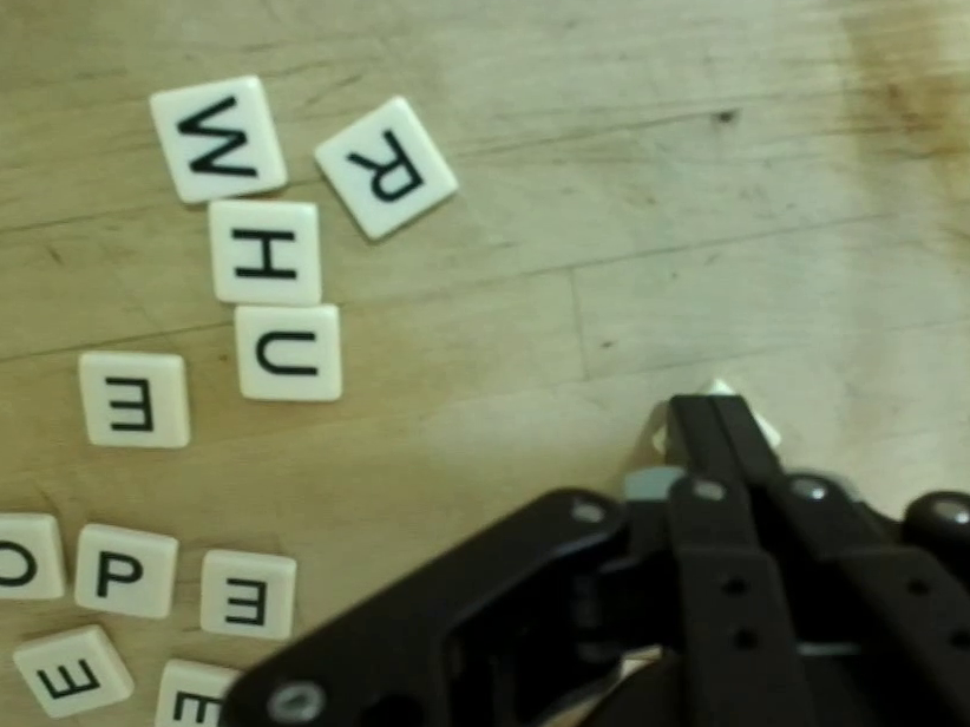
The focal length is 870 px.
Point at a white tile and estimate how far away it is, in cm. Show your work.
Position in the image: (380, 159)
Edge pixels: (355, 121), (416, 216)
Size in the image = √((416 − 355)² + (216 − 121)²) = 113 px
Real size ≈ 1.9 cm
Depth = focal length × real size ÷ size in the image = 870 × 1.9 ÷ 113 = 14.6 cm
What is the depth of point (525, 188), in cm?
15.7
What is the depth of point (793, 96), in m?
0.153
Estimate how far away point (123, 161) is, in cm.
15.2
